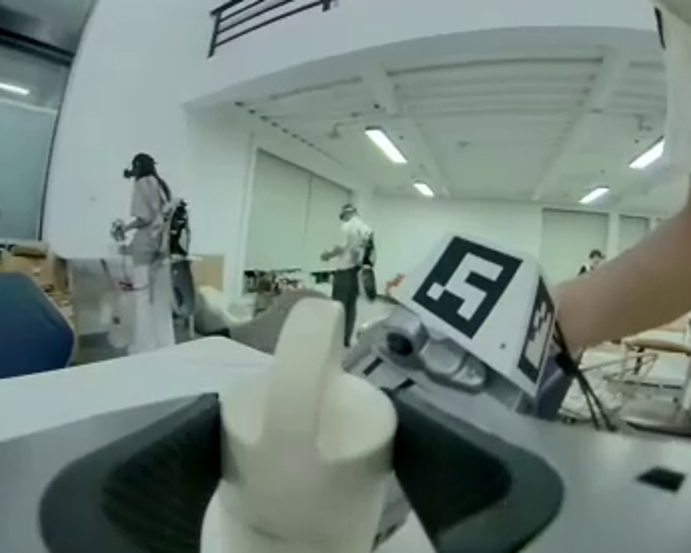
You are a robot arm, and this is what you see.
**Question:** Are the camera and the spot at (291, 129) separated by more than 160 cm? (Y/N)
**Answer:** Y

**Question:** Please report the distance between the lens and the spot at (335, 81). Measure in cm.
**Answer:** 265

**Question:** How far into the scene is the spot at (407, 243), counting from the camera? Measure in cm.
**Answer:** 675

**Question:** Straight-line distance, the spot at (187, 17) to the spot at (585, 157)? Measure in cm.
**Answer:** 543

